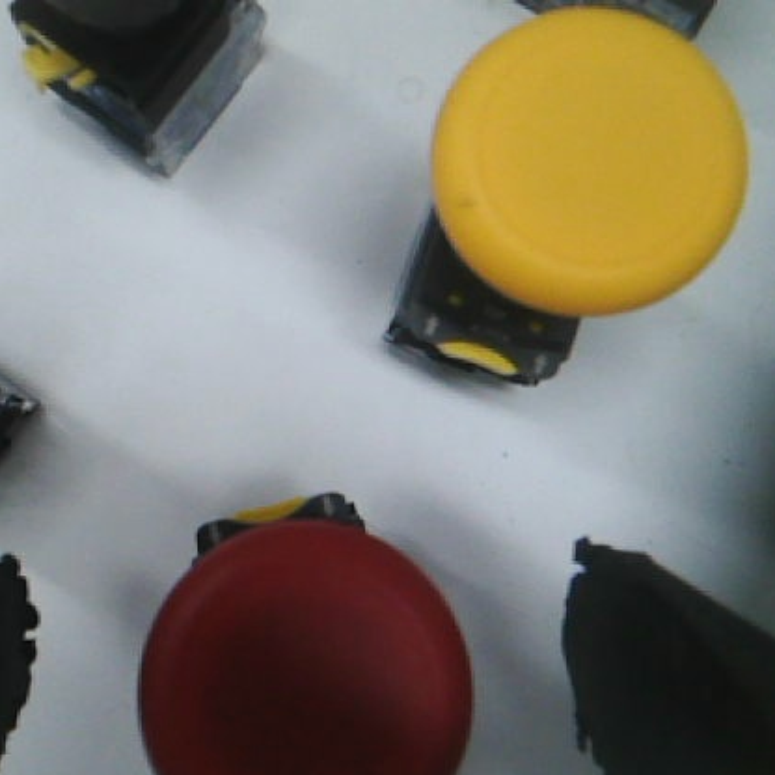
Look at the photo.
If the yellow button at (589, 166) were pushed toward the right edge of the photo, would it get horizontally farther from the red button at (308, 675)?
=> yes
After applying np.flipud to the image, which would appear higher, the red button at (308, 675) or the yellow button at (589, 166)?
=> the red button
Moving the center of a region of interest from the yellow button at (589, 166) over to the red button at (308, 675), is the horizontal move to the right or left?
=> left
